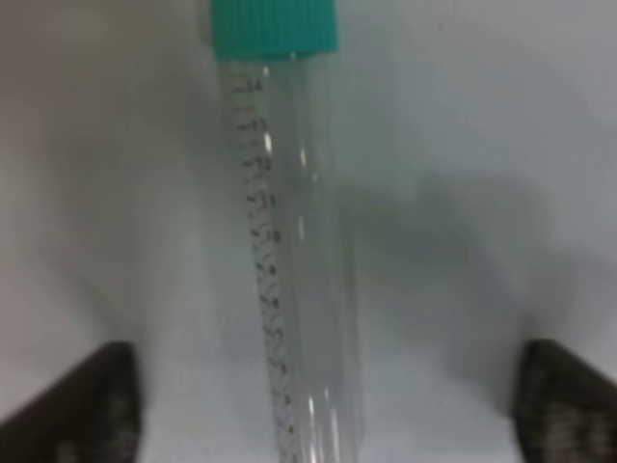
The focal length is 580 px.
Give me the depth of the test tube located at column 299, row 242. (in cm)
Approximately 12.5 cm.

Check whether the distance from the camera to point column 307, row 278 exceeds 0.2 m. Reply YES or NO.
NO

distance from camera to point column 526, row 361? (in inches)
Depth: 4.6 in.

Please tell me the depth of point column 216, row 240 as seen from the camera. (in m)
0.125 m from the camera.

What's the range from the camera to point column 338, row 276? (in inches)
4.9 in from the camera.

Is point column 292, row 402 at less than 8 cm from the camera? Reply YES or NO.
NO

